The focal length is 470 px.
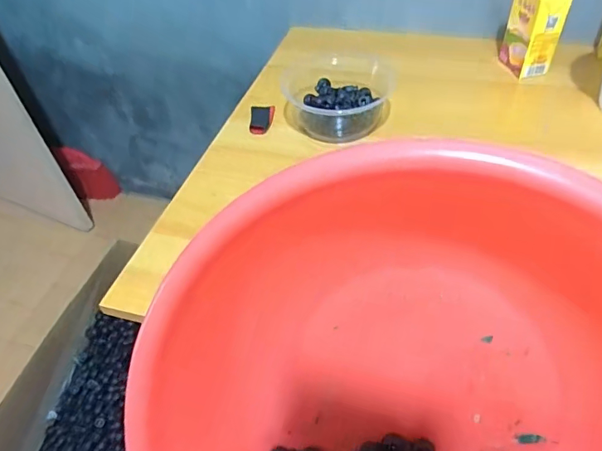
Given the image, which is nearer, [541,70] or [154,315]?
[154,315]

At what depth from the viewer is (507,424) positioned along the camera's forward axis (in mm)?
348

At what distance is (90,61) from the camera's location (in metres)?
0.982

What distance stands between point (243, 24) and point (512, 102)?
0.483m

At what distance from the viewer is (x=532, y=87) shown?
657 millimetres

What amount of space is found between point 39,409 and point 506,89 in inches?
33.87

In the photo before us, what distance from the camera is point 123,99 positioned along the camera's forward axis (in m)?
1.042

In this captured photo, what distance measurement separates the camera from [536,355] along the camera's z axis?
0.338m

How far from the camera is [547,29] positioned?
60.0 centimetres

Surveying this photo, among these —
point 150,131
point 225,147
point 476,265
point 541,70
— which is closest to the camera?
point 476,265

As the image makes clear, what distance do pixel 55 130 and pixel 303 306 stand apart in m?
1.030

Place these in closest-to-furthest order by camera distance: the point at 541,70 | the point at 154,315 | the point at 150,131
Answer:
the point at 154,315 → the point at 541,70 → the point at 150,131

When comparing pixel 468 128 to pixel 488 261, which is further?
pixel 468 128

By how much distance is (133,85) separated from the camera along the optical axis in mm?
1018

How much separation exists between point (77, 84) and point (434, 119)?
0.786 metres

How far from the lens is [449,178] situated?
0.854 ft

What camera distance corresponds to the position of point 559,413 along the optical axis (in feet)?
1.103

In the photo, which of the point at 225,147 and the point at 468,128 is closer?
the point at 225,147

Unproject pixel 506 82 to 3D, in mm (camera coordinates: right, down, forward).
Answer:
(289, -201, 666)

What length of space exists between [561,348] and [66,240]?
1.208 meters

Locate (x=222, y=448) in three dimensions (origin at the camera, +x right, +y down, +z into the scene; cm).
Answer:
(-5.9, 16.9, 35.7)

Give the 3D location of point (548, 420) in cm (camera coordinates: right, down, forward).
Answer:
(17.9, 14.1, 34.1)

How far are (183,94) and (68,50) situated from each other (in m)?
0.246
